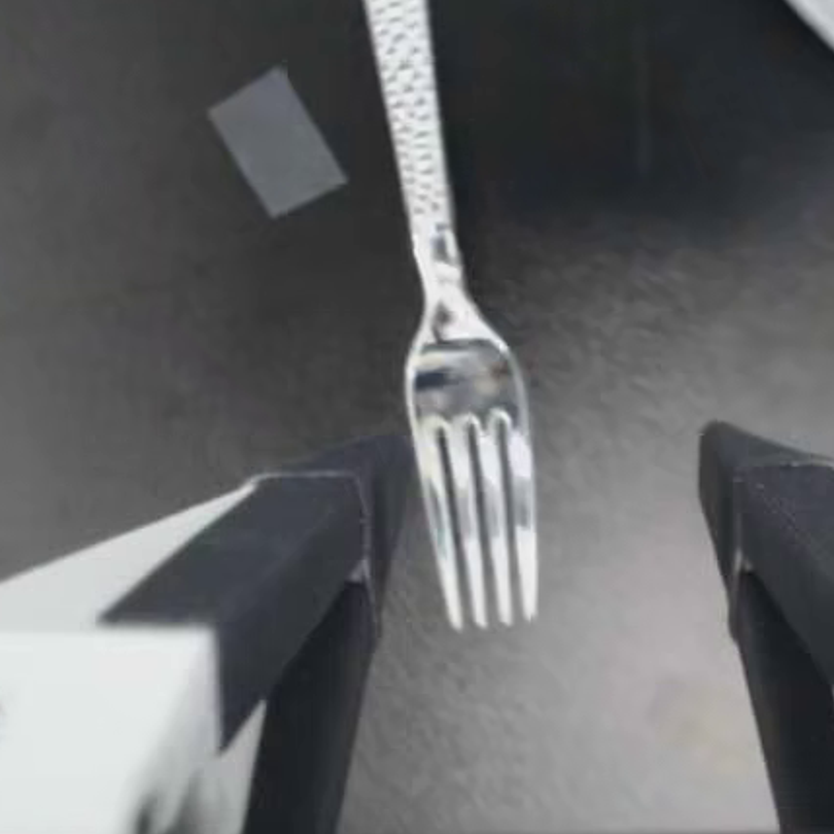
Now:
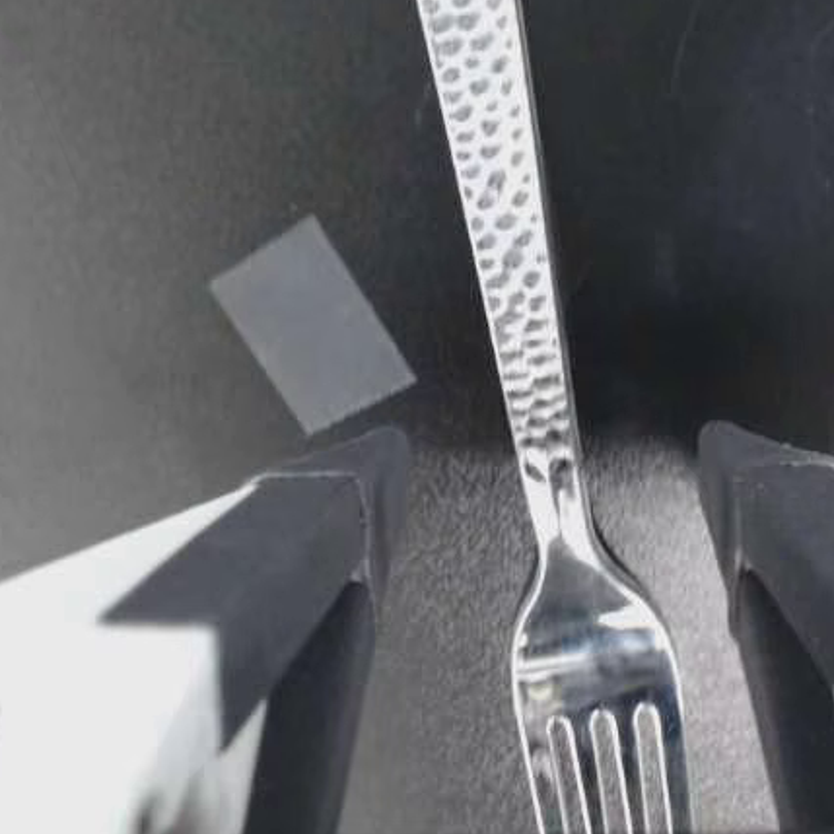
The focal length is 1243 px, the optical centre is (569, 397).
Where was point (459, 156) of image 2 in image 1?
[376, 22]
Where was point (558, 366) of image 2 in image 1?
[438, 160]
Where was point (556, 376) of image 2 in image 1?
[436, 167]
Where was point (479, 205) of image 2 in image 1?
[387, 52]
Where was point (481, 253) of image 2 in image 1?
[388, 86]
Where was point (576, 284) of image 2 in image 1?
[452, 113]
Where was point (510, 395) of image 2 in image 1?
[404, 180]
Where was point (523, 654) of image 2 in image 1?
[416, 372]
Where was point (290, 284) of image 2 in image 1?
[262, 112]
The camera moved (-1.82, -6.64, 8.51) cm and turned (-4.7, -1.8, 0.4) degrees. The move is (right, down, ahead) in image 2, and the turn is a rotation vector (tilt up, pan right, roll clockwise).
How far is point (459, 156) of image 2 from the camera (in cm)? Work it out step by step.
In image 1: (376, 22)
Lens distortion: small
Without the rotation = (376, 22) rotated by (4.7, 1.8, -0.4) degrees = (408, -89)
Disparity in y = -89 - 156 = -245 px
Pixels from centre = -89 - 397 = -486 px
Depth = (focal length * move down - pixels from centre * move ahead) / disparity = (1243 * (-6.64) - (-486) * 8.51) / (-245) = (-8253.52 - (-4135.86)) / (-245) = -4117.66 / (-245) = 16.8 cm
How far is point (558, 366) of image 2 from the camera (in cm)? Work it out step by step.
In image 1: (438, 160)
Lens distortion: small
Without the rotation = (438, 160) rotated by (4.7, 1.8, -0.4) degrees = (473, 54)
Disparity in y = 54 - 366 = -312 px
Pixels from centre = 54 - 397 = -343 px
Depth = (focal length * move down - pixels from centre * move ahead) / disparity = (1243 * (-6.64) - (-343) * 8.51) / (-312) = (-8253.52 - (-2918.93)) / (-312) = -5334.59 / (-312) = 17.1 cm
